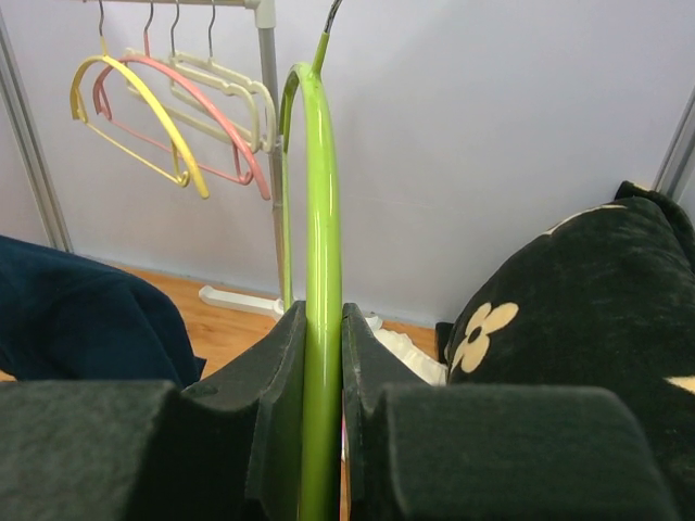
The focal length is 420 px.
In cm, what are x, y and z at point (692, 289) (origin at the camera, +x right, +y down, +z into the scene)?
(33.0, 3.0, 39.7)

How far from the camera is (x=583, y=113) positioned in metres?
0.62

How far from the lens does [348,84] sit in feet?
2.28

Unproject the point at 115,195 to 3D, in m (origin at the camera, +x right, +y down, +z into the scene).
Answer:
(-0.505, -0.137, 0.926)

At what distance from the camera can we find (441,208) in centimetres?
74.9

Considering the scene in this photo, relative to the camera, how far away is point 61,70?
0.81m

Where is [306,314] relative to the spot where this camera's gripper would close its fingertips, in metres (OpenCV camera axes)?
(-0.005, -0.003, -0.023)

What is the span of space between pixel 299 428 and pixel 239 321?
739 mm

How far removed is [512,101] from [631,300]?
38.0 centimetres

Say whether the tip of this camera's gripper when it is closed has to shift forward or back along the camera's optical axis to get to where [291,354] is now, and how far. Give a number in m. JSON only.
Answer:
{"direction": "back", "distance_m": 0.053}

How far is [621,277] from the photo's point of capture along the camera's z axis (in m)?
0.41

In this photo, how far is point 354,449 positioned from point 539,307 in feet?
1.42

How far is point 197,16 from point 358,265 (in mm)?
526

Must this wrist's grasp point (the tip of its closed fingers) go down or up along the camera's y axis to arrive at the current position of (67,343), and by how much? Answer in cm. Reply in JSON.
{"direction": "down", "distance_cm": 3.5}

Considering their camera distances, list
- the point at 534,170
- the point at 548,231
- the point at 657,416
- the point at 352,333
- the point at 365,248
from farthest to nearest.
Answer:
the point at 365,248
the point at 534,170
the point at 548,231
the point at 657,416
the point at 352,333

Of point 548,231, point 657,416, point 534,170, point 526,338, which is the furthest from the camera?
point 534,170

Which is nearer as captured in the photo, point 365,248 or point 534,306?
point 534,306

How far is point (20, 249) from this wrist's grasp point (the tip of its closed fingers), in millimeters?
234

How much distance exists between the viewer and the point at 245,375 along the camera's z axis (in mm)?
83

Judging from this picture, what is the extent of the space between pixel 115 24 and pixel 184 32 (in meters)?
0.13

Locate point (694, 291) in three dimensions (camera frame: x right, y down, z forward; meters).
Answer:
(0.332, 0.032, 0.396)

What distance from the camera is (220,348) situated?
74.6 cm

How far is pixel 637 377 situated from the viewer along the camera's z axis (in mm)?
304

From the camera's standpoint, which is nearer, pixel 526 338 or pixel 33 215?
pixel 526 338

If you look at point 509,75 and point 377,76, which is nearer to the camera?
point 509,75

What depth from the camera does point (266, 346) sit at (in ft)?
0.33

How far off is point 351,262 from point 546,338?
49.5 centimetres
